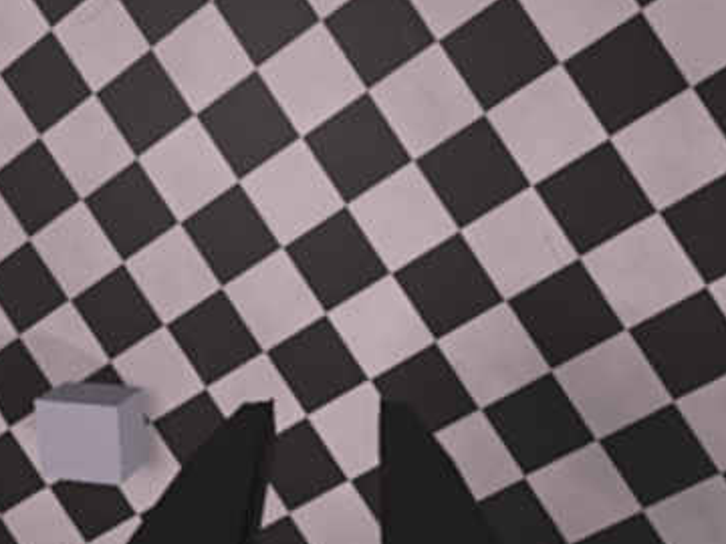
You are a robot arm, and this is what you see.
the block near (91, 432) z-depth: 9.3 in
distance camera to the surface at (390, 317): 8.8 in
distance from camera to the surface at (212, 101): 8.6 in
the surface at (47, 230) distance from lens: 9.5 in
